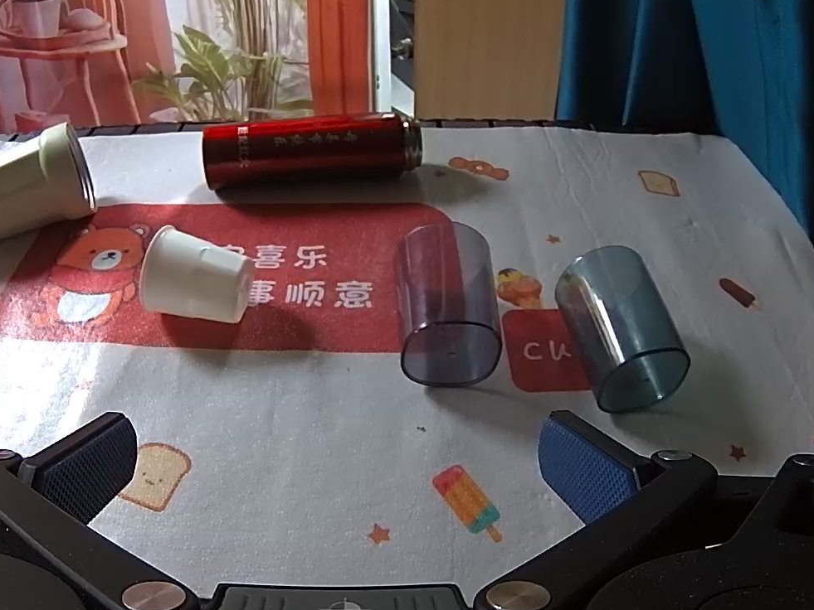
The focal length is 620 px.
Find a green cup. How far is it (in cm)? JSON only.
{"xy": [22, 183], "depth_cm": 49.0}
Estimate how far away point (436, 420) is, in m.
0.37
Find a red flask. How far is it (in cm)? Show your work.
Pixel: (308, 152)
Endpoints: (202, 159), (420, 142)
Span in the image = √((420 − 202)² + (159 − 142)²) = 219 px
Real span ≈ 19.5 cm
Distance = focal length × real span ÷ span in the image = 620 × 19.5 ÷ 219 = 55.2 cm
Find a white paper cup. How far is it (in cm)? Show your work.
Pixel: (193, 287)
Endpoints: (141, 266), (251, 284)
Span in the image = √((251 − 141)² + (284 − 266)²) = 111 px
Real span ≈ 7.6 cm
Distance = focal length × real span ÷ span in the image = 620 × 7.6 ÷ 111 = 42.5 cm
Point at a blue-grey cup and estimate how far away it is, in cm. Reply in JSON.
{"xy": [622, 325], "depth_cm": 34.5}
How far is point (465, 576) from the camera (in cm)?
28.9
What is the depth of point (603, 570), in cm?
6.1
